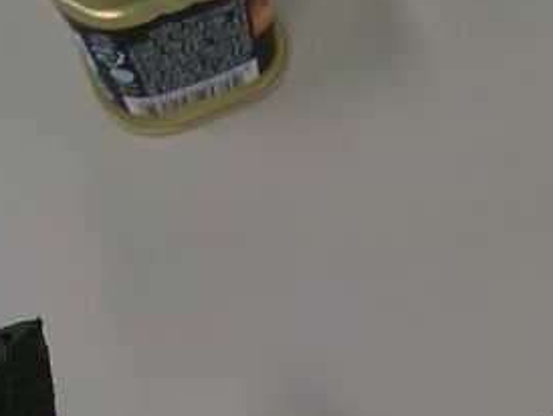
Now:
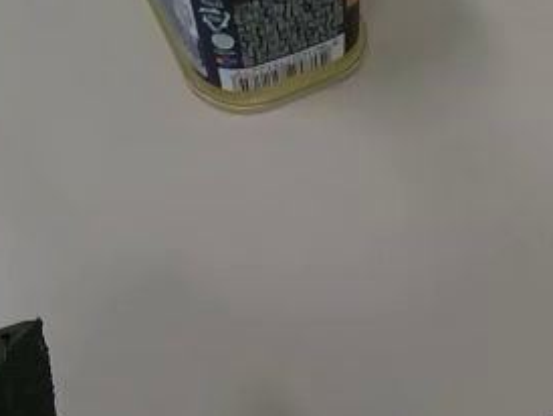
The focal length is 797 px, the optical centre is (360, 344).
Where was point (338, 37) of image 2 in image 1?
[249, 62]
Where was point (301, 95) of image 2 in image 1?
[217, 116]
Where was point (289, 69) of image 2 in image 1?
[199, 94]
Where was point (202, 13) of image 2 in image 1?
[95, 51]
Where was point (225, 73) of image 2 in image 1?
[130, 101]
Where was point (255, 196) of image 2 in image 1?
[165, 228]
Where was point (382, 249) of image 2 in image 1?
[291, 287]
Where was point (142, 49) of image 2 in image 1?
[55, 59]
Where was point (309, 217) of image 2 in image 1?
[219, 251]
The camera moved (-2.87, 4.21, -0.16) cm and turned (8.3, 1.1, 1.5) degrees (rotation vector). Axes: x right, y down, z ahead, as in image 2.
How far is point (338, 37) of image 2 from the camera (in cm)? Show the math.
Match in image 1: (249, 62)
Lens distortion: small
Corrected for the turn = (249, 62) rotated by (-8.3, -1.1, -1.5) degrees = (232, 189)
Parallax in y = 189 - 37 = 152 px
Pixels from centre = 189 - 344 = -155 px
Depth = (focal length * move down - pixels from centre * move ahead) / parallax = (797 * 4.21 - (-155) * (-0.16)) / 152 = (3355.37 - 24.8) / 152 = 3330.57 / 152 = 21.9 cm
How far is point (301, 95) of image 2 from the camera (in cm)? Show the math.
Match in image 1: (217, 116)
Lens distortion: small
Corrected for the turn = (217, 116) rotated by (-8.3, -1.1, -1.5) degrees = (201, 240)
Parallax in y = 240 - 95 = 145 px
Pixels from centre = 240 - 344 = -104 px
Depth = (focal length * move down - pixels from centre * move ahead) / parallax = (797 * 4.21 - (-104) * (-0.16)) / 145 = (3355.37 - 16.64) / 145 = 3338.73 / 145 = 23.0 cm
